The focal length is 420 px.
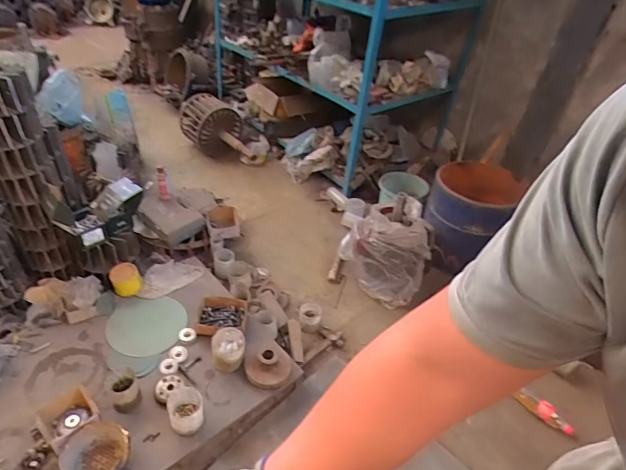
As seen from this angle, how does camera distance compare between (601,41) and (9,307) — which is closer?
(9,307)

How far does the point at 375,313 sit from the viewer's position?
187.7 centimetres

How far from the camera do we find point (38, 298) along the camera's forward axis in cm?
163.1

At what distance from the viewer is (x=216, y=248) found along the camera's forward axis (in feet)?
6.10

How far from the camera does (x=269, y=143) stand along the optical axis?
2901mm

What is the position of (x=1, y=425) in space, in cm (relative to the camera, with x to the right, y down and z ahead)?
(-96.1, 58.8, 121.2)

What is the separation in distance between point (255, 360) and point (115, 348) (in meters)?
0.49

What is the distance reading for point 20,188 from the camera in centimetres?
139.4

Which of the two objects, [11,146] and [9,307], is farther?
[9,307]

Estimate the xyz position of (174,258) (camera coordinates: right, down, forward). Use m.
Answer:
(-0.638, 0.109, 1.877)

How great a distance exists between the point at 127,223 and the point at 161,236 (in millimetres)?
177

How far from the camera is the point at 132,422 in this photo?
4.105 feet

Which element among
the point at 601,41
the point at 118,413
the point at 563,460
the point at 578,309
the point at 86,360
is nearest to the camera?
the point at 578,309

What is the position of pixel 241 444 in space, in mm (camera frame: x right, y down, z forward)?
(-236, 688, 1363)

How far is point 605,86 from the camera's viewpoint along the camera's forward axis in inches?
92.61

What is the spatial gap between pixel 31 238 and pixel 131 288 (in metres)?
0.43

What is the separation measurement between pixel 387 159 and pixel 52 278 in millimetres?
2004

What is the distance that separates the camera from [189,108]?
2.64 meters

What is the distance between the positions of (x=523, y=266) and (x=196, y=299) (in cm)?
149.4

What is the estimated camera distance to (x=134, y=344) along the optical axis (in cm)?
144.2

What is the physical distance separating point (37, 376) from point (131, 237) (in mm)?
625

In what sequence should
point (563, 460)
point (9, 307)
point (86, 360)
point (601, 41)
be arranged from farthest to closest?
point (601, 41), point (9, 307), point (86, 360), point (563, 460)

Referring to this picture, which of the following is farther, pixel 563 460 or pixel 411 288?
pixel 411 288
